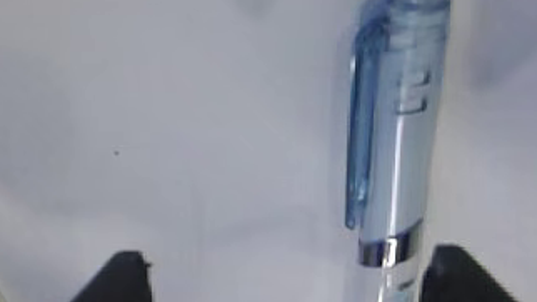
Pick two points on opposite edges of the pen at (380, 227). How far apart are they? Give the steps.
Actual size ≈ 1.4 cm
Edges: (346, 223), (419, 232)
Apparent size = sqrt((419 - 346)^2 + (232 - 223)^2) = 74 px
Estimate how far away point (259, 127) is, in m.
0.16
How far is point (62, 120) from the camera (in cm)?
17.4
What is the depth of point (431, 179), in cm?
15.4
